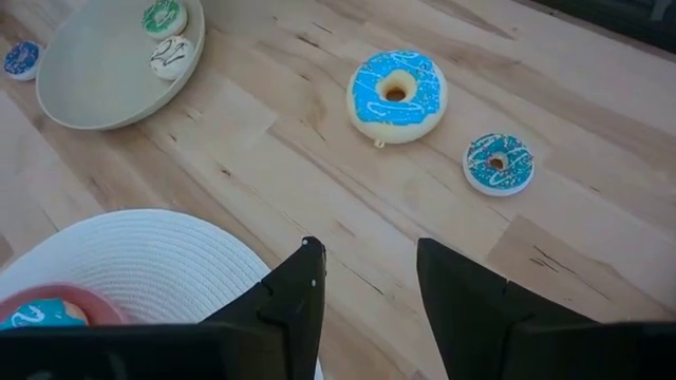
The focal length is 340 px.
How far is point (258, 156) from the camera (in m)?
0.312
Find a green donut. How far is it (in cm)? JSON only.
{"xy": [155, 17], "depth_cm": 37.8}
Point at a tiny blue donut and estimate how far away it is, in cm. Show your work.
Position in the image: (499, 167)
Edge pixels: (463, 165), (533, 165)
Span in the image = 533 - 463 = 70 px
Real span ≈ 4.9 cm
Depth = focal length × real span / span in the image = 340 × 4.9 / 70 = 23.8 cm
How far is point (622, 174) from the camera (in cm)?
24.6
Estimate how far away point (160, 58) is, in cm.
35.2
